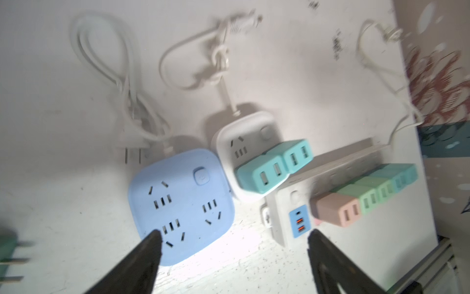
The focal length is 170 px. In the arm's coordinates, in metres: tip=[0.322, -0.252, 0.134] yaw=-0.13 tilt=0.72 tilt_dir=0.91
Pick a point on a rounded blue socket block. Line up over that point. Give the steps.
Rounded blue socket block: pixel (185, 208)
Going straight down, the gripper lands at: (197, 206)
Gap right in the picture ≈ -0.013 m
Gap up in the picture ≈ -0.002 m
Picture right, in the arm's axes = (cos(yaw), sin(yaw)) = (cos(-0.13), sin(-0.13)) = (0.992, -0.130)
Picture up, in the arm's axes = (-sin(yaw), cos(yaw)) = (0.130, 0.992)
Move = gap right * picture right + gap up * picture up = -0.013 * (0.992, -0.130) + (-0.002) * (0.130, 0.992) = (-0.013, 0.000) m
Goal = tip + move = (0.322, -0.252) + (-0.013, 0.000) = (0.309, -0.252) m
Distance to move = sqrt((-0.013)^2 + 0.000^2) = 0.013 m
Lined up before the move (within 0.02 m)? 0.013 < 0.02, so yes
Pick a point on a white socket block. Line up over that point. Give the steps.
White socket block: pixel (247, 137)
Going straight down, the gripper lands at: (197, 206)
Gap right in the picture ≈ 0.060 m
Gap up in the picture ≈ 0.073 m
Picture right, in the arm's axes = (cos(yaw), sin(yaw)) = (cos(-0.13), sin(-0.13)) = (0.992, -0.130)
Picture up, in the arm's axes = (-sin(yaw), cos(yaw)) = (0.130, 0.992)
Move = gap right * picture right + gap up * picture up = 0.060 * (0.992, -0.130) + 0.073 * (0.130, 0.992) = (0.069, 0.065) m
Goal = tip + move = (0.322, -0.252) + (0.069, 0.065) = (0.391, -0.187) m
Distance to move = sqrt(0.069^2 + 0.065^2) = 0.095 m
Lined up before the move (within 0.02 m)? 0.095 >= 0.02, so no
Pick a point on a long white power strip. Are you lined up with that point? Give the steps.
Long white power strip: pixel (307, 185)
Going straight down, the gripper lands at: (197, 206)
Gap right in the picture ≈ 0.162 m
Gap up in the picture ≈ 0.014 m
Picture right, in the arm's axes = (cos(yaw), sin(yaw)) = (cos(-0.13), sin(-0.13)) = (0.992, -0.130)
Picture up, in the arm's axes = (-sin(yaw), cos(yaw)) = (0.130, 0.992)
Move = gap right * picture right + gap up * picture up = 0.162 * (0.992, -0.130) + 0.014 * (0.130, 0.992) = (0.163, -0.007) m
Goal = tip + move = (0.322, -0.252) + (0.163, -0.007) = (0.485, -0.259) m
Distance to move = sqrt(0.163^2 + (-0.007)^2) = 0.163 m
Lined up (within 0.02 m)? 0.163 >= 0.02, so no
